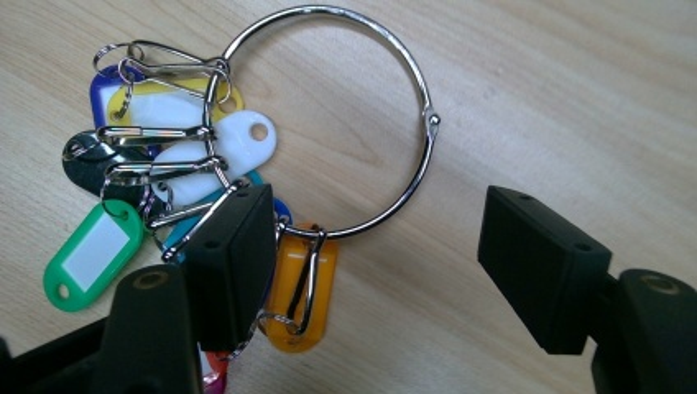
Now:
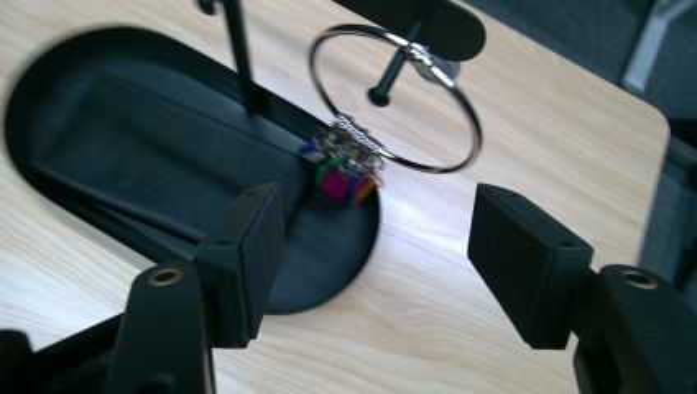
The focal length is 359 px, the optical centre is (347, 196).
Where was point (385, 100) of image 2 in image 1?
moved
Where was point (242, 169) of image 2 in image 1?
out of view
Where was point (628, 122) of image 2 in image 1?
out of view
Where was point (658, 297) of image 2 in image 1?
on the gripper
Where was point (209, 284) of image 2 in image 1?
on the gripper
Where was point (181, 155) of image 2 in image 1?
out of view
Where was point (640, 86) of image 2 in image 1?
out of view
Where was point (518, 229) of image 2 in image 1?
on the gripper
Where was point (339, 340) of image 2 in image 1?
out of view
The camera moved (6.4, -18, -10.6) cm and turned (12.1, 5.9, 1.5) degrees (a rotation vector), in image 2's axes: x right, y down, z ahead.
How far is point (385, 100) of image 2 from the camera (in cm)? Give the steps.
Same point in image 1: it moved, so can't triangulate
Depth ≈ 12.5 cm
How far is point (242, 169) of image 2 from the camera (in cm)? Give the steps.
Same point in image 1: out of view, so can't triangulate
Depth ≈ 29.8 cm
